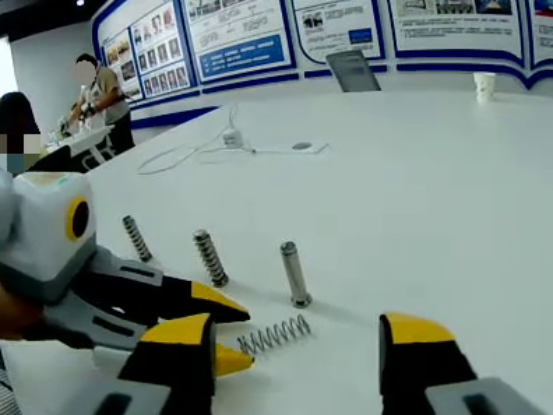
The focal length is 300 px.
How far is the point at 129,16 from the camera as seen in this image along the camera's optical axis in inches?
114.86

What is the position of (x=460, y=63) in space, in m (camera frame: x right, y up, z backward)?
(1.269, 0.979, -1.562)

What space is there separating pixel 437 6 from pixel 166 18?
9.133 ft

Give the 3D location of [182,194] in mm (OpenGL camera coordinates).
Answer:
(-159, 19, -476)

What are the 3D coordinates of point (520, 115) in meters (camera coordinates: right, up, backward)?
(0.592, 0.211, -0.505)

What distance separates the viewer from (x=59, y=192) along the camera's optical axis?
0.13 metres

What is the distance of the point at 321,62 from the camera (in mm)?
2129

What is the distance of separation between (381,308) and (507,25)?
2.17 meters

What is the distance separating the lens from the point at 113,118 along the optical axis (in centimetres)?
230.3

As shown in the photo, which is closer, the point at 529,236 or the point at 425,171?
the point at 529,236

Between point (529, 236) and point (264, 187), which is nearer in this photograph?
point (529, 236)

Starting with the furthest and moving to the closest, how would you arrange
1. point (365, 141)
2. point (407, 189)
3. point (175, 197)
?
point (365, 141)
point (175, 197)
point (407, 189)

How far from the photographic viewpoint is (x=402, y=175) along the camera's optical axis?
0.38m

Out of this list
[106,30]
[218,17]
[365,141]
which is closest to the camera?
[365,141]

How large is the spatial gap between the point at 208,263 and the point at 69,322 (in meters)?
0.14

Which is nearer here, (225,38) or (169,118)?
(225,38)

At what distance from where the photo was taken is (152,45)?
9.764 ft

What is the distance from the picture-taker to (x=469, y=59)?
1.51 meters

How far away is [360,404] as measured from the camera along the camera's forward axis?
0.467 feet

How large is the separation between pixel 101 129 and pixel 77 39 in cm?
302.4

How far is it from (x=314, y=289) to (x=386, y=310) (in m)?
0.06

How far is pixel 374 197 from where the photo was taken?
0.35 m

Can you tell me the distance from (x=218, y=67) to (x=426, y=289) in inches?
116.93
